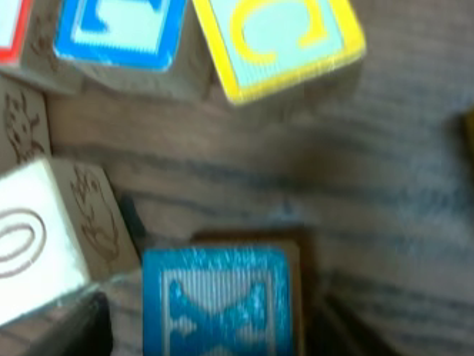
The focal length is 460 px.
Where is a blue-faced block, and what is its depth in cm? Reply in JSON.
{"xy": [220, 353], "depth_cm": 8.7}
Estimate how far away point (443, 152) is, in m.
0.112
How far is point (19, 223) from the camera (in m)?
0.103
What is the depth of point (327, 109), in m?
0.120
